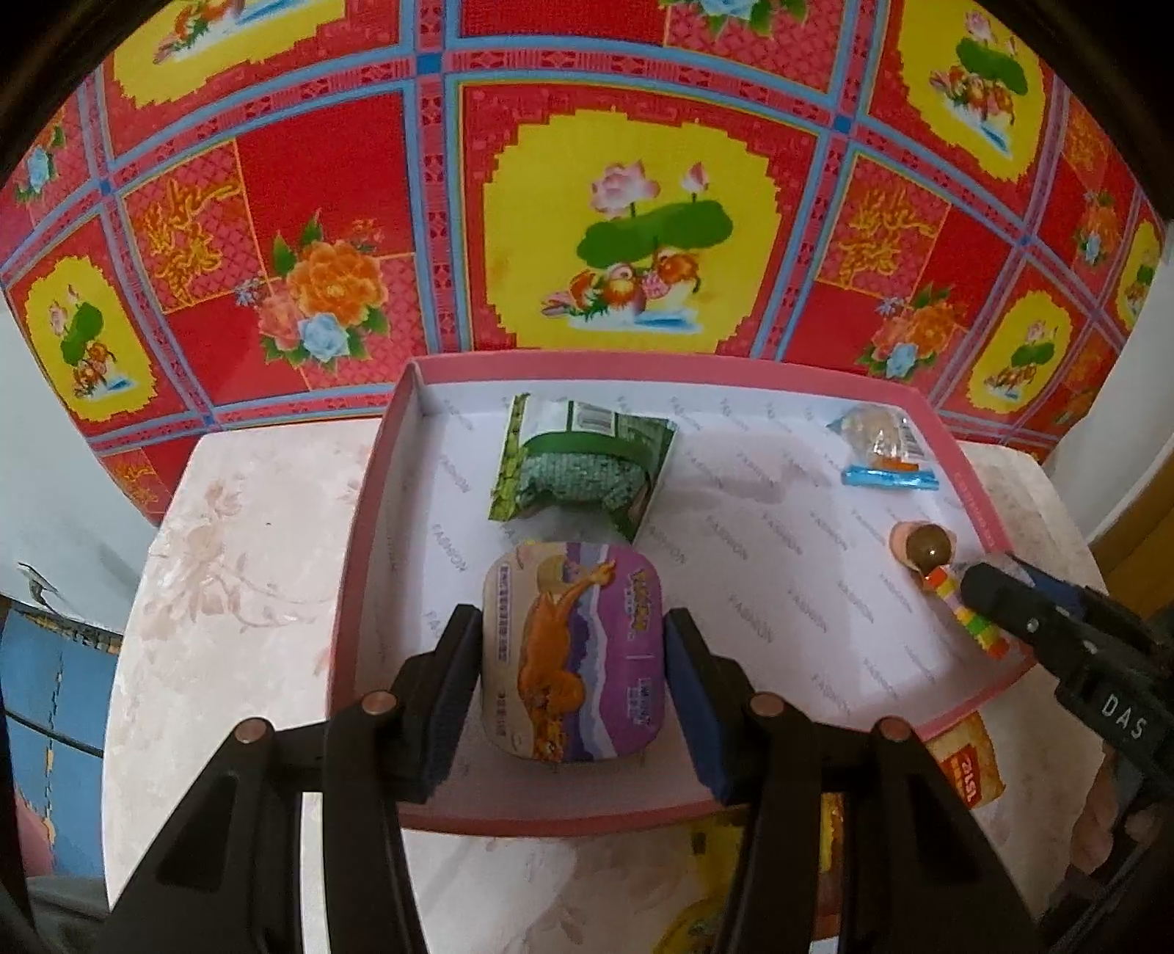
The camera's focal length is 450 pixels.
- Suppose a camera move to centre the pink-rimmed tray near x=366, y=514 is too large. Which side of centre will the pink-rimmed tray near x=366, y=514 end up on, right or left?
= right
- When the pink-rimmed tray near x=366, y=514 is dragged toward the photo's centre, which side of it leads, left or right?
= right
